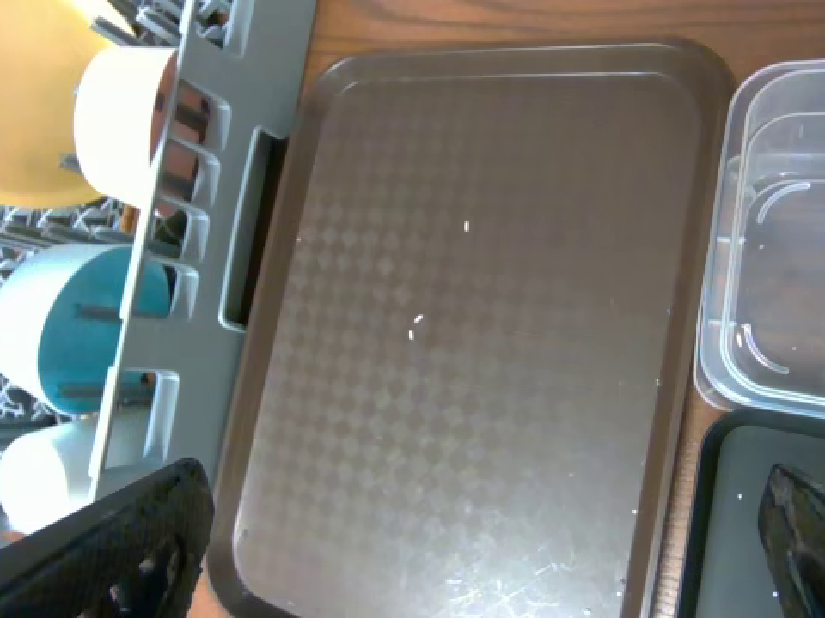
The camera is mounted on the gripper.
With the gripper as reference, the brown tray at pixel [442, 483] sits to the left.
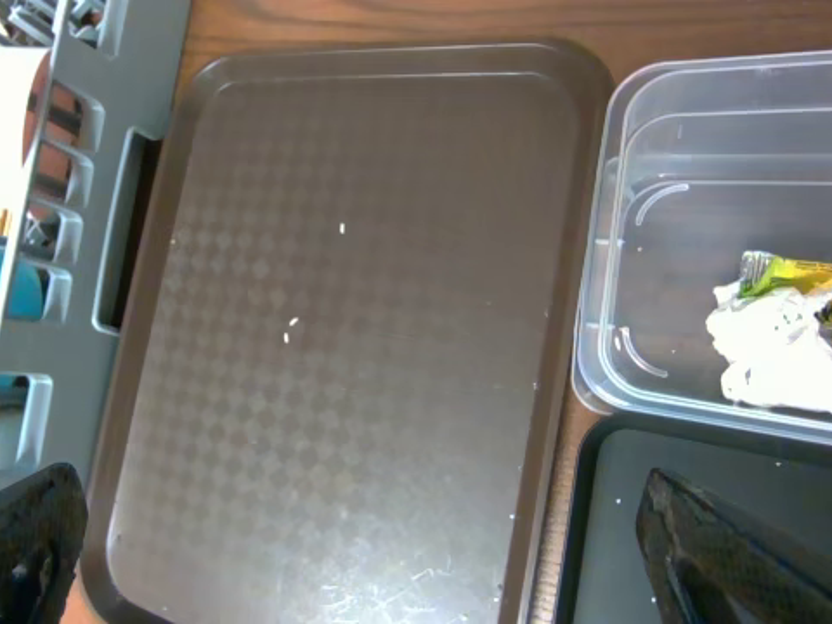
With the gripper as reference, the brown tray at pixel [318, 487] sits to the left.
